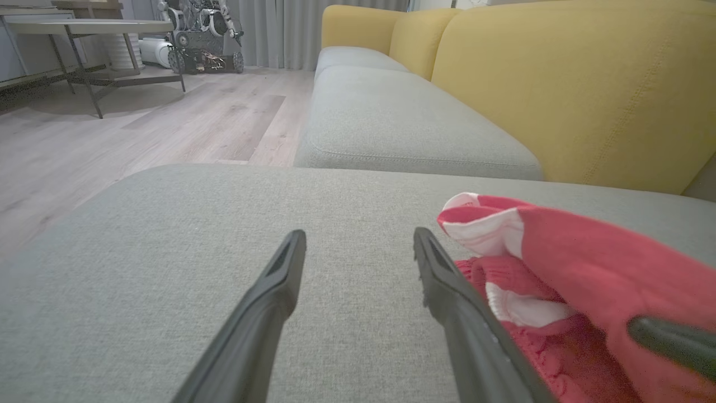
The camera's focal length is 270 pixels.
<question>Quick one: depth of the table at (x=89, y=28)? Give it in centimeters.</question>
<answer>129.0 cm.</answer>
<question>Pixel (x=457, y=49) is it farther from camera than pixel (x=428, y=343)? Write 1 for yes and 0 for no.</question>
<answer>1</answer>
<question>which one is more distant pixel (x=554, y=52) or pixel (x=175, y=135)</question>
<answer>Pixel (x=175, y=135).</answer>
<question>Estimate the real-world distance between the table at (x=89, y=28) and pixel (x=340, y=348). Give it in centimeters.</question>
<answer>202.5 cm.</answer>
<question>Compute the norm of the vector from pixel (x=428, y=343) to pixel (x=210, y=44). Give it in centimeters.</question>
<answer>337.5 cm.</answer>
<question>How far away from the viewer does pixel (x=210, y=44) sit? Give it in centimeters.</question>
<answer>264.3 cm.</answer>
